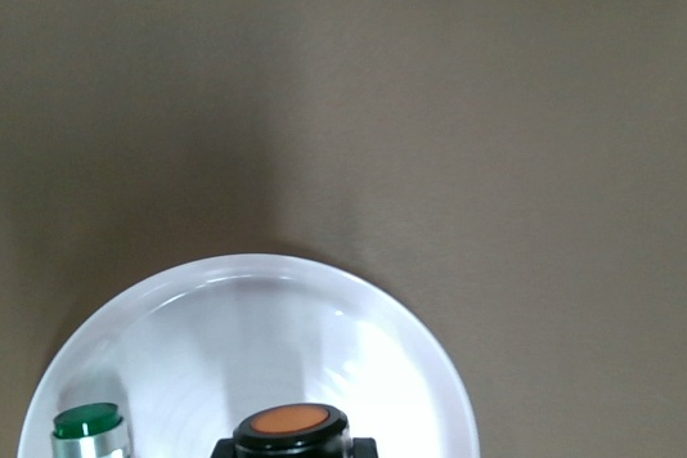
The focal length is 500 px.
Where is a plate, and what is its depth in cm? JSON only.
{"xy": [224, 338], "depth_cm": 20.1}
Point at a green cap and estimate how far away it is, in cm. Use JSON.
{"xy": [89, 420], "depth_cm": 17.8}
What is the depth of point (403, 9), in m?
0.205
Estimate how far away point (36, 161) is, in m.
0.195
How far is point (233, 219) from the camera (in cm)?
20.5
